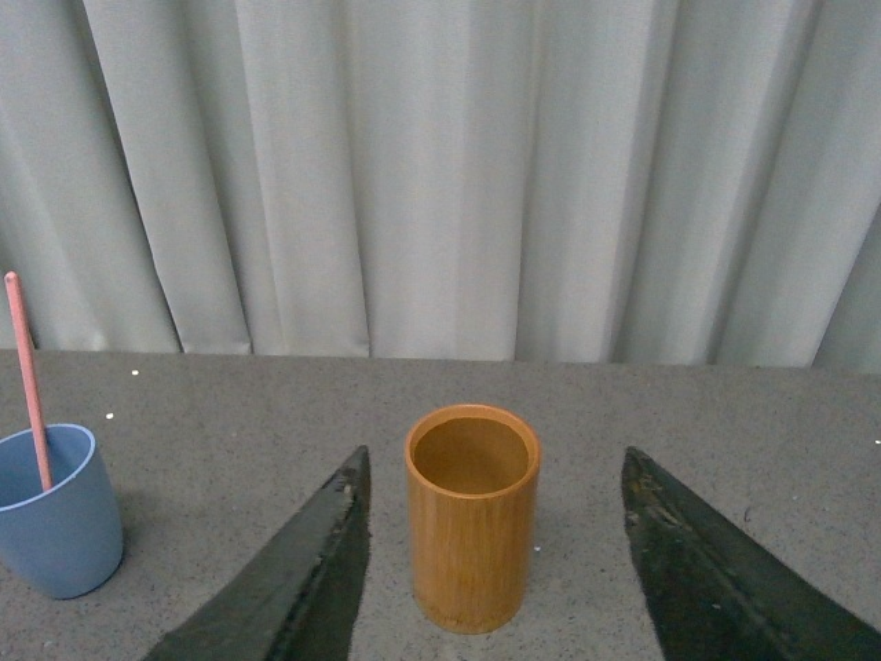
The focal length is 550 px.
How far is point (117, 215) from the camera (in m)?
0.559
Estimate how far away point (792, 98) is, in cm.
52.6
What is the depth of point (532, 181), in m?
0.567
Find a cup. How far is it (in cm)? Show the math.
Position in the image: (472, 455)
Opposite edges: (472, 405), (472, 632)
Size in the image = 632 − 405 = 227 px
Physical size ≈ 14.7 cm
Distance from the camera = focal length × physical size / size in the image = 550 × 14.7 / 227 = 35.6 cm
